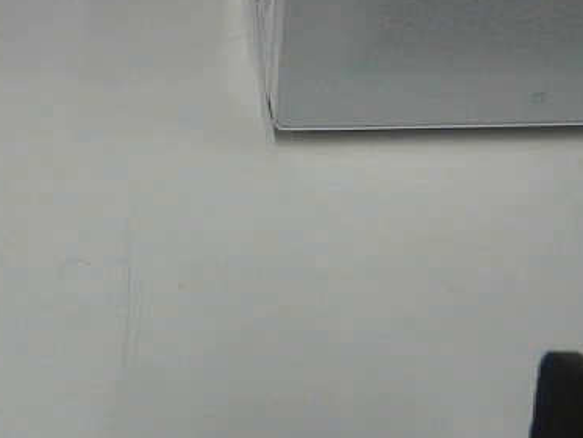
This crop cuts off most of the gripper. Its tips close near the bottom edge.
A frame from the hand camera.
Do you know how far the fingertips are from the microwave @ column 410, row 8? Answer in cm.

Roughly 39.1 cm.

